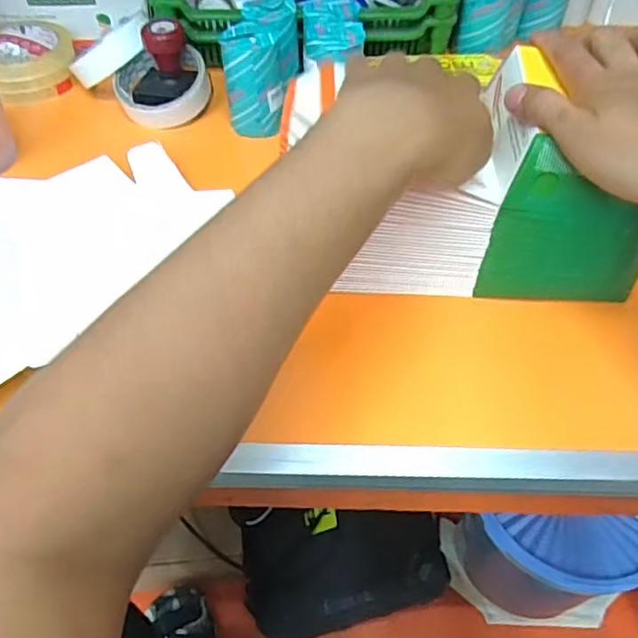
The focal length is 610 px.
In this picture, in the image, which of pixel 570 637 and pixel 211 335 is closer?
pixel 211 335

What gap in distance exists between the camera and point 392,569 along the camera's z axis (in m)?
0.805

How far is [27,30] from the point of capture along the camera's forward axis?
2.106ft

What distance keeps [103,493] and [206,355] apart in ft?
0.197

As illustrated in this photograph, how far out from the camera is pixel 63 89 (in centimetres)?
61.8

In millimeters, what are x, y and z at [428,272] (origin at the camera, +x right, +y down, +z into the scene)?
(75, -32, 419)

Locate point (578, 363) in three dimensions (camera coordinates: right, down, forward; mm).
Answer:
(179, 31, 425)

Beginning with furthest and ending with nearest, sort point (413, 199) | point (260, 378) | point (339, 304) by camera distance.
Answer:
point (339, 304)
point (413, 199)
point (260, 378)

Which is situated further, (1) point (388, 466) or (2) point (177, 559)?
(2) point (177, 559)

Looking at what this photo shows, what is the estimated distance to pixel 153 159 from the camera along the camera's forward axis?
0.516 m

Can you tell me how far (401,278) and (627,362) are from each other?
0.163 metres

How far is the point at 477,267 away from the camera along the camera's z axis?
0.414 metres

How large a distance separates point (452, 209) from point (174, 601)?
2.418 ft

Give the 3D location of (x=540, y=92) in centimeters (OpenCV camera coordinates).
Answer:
(12.2, -12.5, 33.9)

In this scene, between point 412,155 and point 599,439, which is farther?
point 599,439

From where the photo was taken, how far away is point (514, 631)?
898 millimetres

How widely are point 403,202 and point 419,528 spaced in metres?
0.557

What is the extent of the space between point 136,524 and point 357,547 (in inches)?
26.06

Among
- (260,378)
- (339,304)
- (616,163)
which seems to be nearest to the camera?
(260,378)

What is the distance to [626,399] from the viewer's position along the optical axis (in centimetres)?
40.8

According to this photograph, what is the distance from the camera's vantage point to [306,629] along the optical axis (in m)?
0.820

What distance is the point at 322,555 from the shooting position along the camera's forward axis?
0.847 meters
